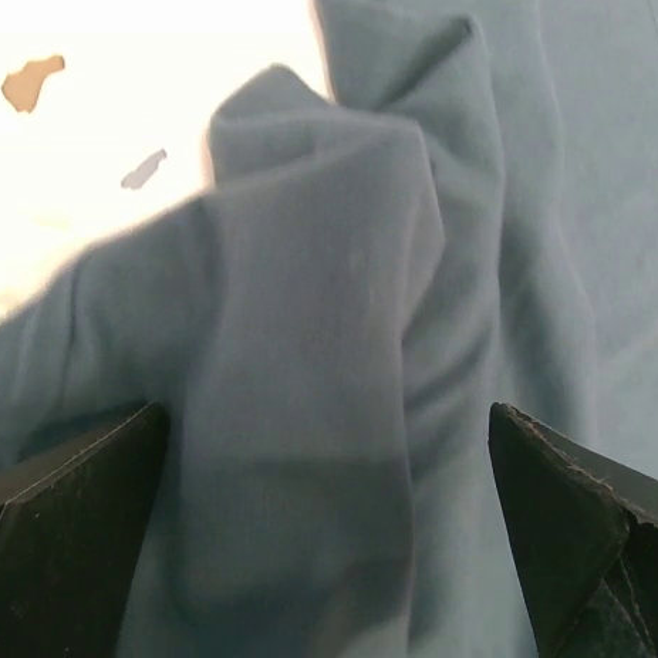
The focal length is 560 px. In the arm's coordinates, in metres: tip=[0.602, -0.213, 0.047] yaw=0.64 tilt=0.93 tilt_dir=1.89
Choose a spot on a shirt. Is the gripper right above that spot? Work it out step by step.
Shirt: at (319, 260)
Where the gripper would land: (323, 412)
Error right in the picture ≈ -0.002 m
Error up in the picture ≈ 0.041 m
Picture right, in the arm's axes = (cos(yaw), sin(yaw)) = (cos(0.64), sin(0.64)) = (0.802, 0.597)
Picture up, in the arm's axes = (-sin(yaw), cos(yaw)) = (-0.597, 0.802)
Move = error right × picture right + error up × picture up = -0.002 × (0.802, 0.597) + 0.041 × (-0.597, 0.802) = (-0.026, 0.032) m
Target = tip + move = (0.602, -0.213) + (-0.026, 0.032) = (0.576, -0.181) m
Length of the move = √((-0.026)² + 0.032²) = 0.041 m
Lined up (within 0.02 m)? 0.041 ≥ 0.02, so no
